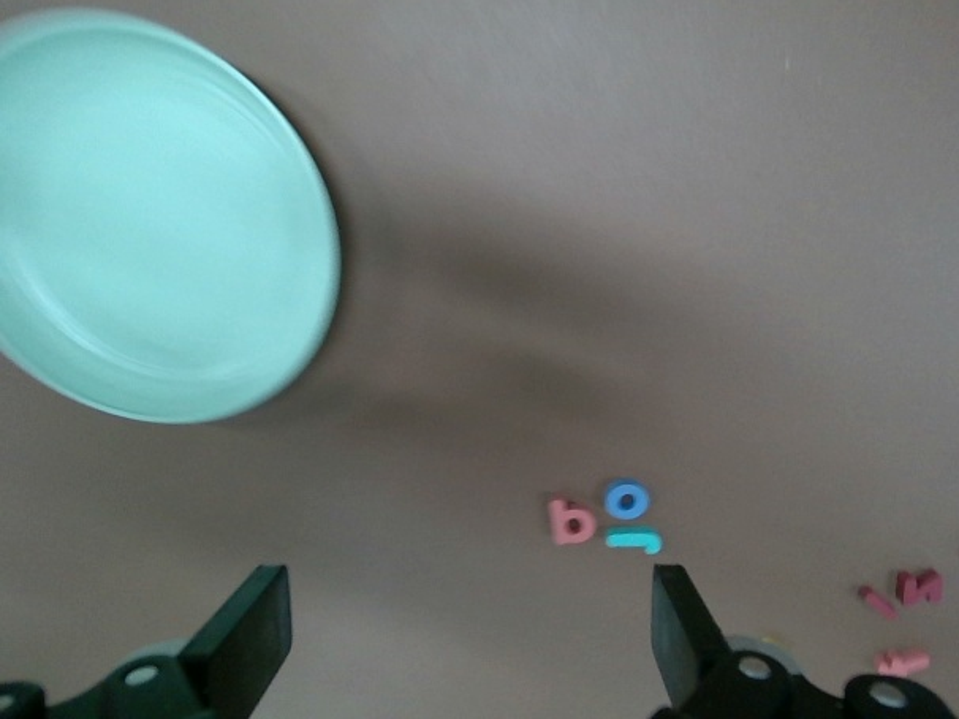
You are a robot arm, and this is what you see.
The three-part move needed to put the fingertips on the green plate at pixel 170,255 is 17.4 centimeters left, 9.6 centimeters up and 17.3 centimeters forward.
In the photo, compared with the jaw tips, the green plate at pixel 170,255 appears higher.
